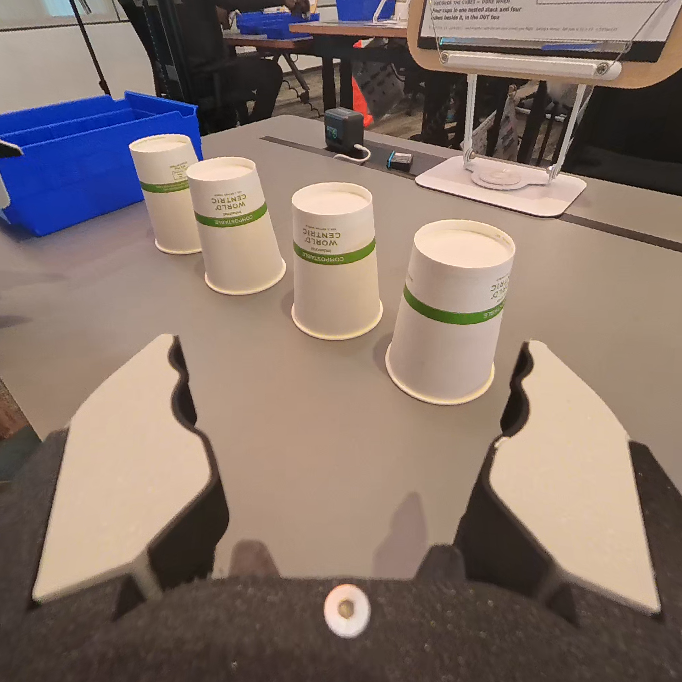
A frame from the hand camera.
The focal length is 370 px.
- the blue bin at (67, 172) z distance from camera: 488 millimetres.
- the end cup at (448, 315) observed depth: 234 millimetres.
- lens-to-stand at (534, 65) distance: 440 millimetres.
